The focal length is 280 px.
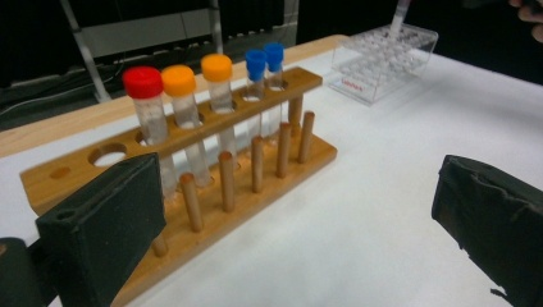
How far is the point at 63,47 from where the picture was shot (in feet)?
5.678

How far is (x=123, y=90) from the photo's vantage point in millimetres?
1686

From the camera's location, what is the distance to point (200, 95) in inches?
16.17

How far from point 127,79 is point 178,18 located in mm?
1708

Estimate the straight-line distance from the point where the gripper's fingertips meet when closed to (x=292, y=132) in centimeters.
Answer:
19.7

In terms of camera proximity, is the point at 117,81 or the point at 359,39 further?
the point at 117,81

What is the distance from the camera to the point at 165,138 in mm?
191

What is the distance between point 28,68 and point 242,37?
4.973 ft

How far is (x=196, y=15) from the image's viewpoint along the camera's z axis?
168.0 cm

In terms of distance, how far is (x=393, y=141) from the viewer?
0.338 metres

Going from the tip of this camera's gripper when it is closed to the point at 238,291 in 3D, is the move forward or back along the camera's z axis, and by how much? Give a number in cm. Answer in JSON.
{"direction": "forward", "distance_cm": 8.5}

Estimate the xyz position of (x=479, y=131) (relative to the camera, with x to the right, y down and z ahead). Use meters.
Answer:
(0.269, -0.030, 0.357)

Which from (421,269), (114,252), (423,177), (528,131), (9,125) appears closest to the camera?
(114,252)

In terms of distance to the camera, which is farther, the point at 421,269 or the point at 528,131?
the point at 528,131

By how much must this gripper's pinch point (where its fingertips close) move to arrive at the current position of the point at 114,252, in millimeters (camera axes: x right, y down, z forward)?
(-47, 16, -47)

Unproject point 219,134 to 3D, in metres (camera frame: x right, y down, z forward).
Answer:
(-0.044, -0.016, 0.234)

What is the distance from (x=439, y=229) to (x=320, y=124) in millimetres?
179

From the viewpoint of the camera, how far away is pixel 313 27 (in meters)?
1.467

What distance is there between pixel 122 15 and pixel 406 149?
177.4 centimetres

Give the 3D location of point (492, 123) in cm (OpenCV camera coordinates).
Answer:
(29.7, -4.1, 37.1)

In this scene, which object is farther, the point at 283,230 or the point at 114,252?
the point at 283,230

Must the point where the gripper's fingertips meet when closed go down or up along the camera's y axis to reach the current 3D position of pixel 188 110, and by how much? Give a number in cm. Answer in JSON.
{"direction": "up", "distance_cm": 3.7}

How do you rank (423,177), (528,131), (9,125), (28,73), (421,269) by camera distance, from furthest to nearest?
(28,73) > (9,125) > (528,131) > (423,177) > (421,269)

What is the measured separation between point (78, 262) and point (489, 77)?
2.034 feet

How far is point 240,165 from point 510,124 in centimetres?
36.8

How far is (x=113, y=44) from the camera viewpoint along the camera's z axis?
4.873ft

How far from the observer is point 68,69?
1804 mm
